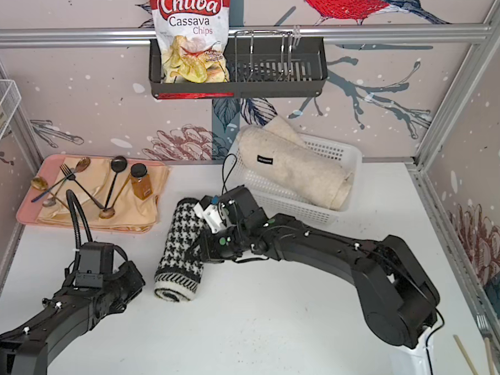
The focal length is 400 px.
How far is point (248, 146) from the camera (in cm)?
113.5
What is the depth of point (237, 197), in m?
0.764
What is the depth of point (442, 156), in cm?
118.3
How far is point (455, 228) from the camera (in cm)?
112.1
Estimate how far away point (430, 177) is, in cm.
125.1
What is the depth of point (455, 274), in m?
0.992
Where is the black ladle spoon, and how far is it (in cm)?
(119, 164), 121.6 cm
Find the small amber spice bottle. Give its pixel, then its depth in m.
(141, 188), 1.099 m
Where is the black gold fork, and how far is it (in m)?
(66, 171), 1.202 m
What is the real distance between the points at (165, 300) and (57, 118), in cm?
64.2
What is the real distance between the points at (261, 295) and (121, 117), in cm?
63.2
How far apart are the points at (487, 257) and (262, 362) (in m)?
0.629
